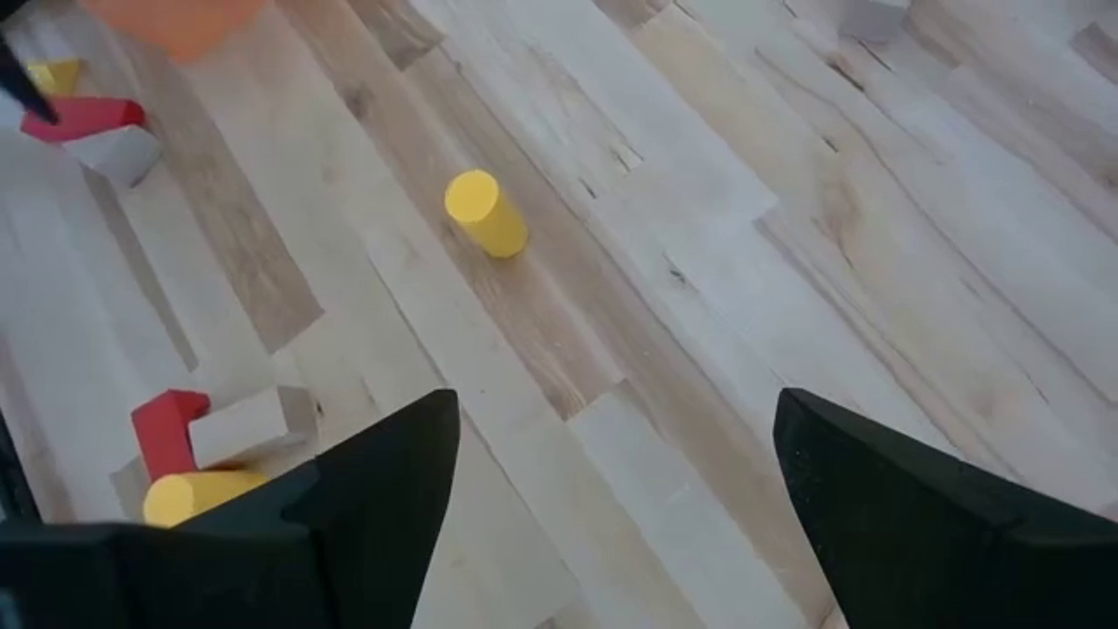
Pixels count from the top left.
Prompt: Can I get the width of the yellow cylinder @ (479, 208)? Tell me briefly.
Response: That'd be about 2.7 centimetres.

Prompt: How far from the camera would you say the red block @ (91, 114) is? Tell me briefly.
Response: Close to 39.7 centimetres.

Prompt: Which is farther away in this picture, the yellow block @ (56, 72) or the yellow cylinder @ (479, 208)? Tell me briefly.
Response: The yellow block is farther.

